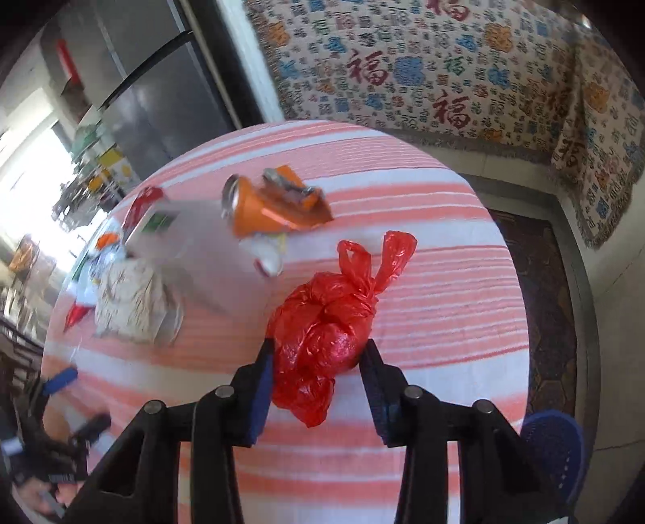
Can you tell me whether the crushed orange can @ x=270, y=205 or the point at x=240, y=403 is closer to the camera?
the point at x=240, y=403
Tell me how far it is between the crumpled red plastic bag @ x=322, y=338 and the point at x=171, y=254. Roughly is fine.
8 cm
Distance to the point at x=184, y=197 exceeds distance to the crumpled red plastic bag @ x=322, y=338 by how much? Roughly is fine.
19 cm
The point at x=150, y=96 and the crushed orange can @ x=270, y=205: distance? Roughly is fine.
107 cm
What distance is there between the point at x=453, y=300 and the point at x=209, y=263? Roughly is fine.
14 cm
Give me the depth of the point at x=209, y=263. Roughly is fine.
11 cm
How far away from the viewer does the point at x=453, y=300 sit? Roughly is fine.
14 cm
